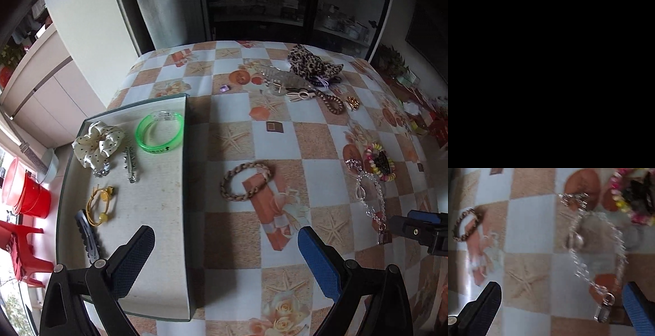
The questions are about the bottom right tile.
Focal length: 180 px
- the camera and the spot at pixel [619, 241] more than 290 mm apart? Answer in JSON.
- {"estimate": false}
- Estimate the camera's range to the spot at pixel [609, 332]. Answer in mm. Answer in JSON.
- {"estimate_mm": 157}
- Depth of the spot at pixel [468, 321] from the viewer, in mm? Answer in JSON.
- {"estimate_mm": 75}
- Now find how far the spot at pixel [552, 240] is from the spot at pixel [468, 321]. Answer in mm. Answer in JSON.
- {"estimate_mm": 128}
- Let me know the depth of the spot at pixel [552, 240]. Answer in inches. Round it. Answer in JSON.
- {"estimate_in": 7}
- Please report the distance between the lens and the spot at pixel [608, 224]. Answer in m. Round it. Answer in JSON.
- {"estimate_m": 0.16}
